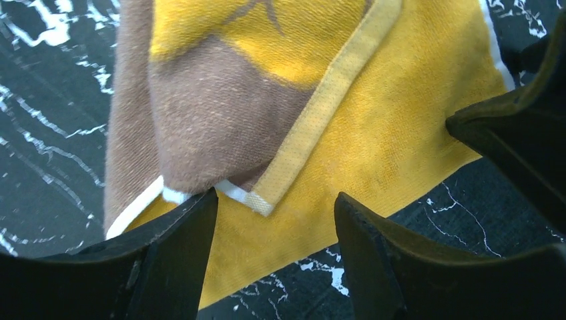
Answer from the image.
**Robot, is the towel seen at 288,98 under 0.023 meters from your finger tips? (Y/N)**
N

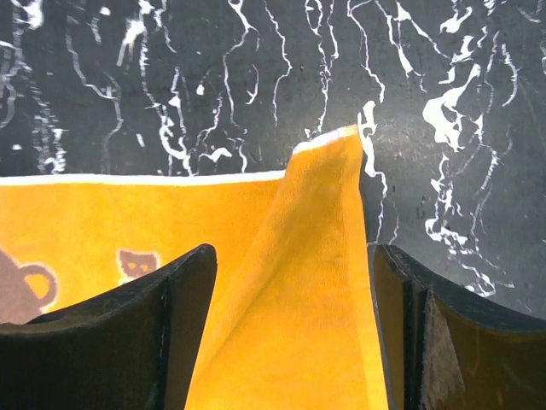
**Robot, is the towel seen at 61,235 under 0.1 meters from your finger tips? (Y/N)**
N

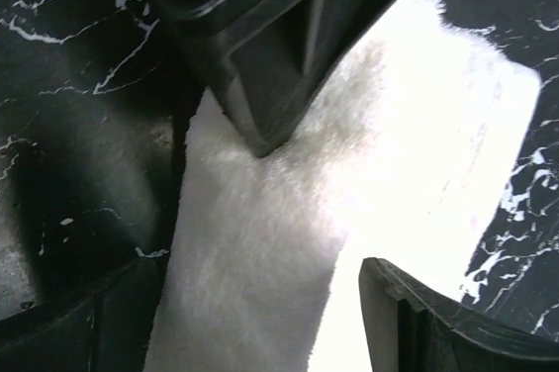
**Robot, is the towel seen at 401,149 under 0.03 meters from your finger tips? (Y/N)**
N

